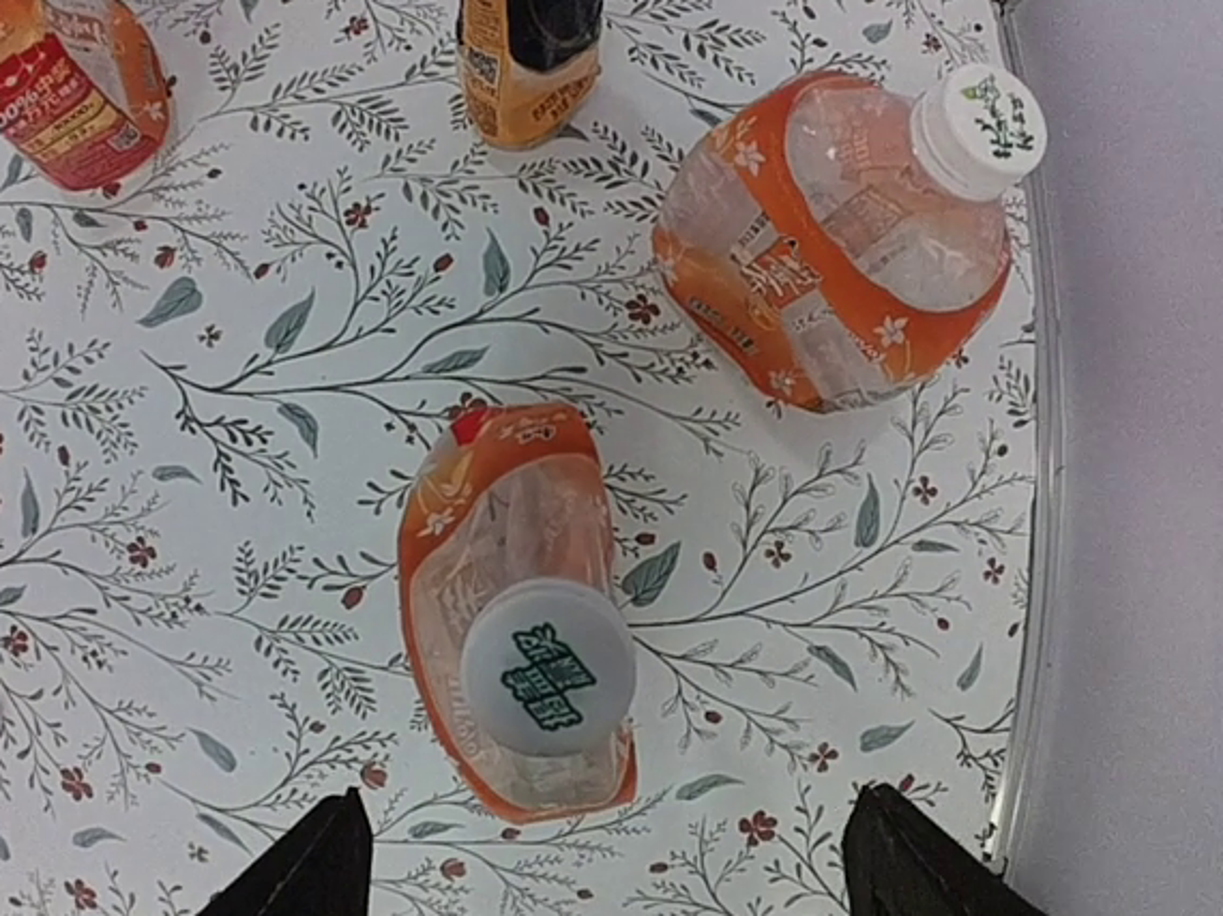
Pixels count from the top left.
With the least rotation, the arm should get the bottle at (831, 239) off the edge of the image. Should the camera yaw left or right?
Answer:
Left.
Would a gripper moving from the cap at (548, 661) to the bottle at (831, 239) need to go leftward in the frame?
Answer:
No.
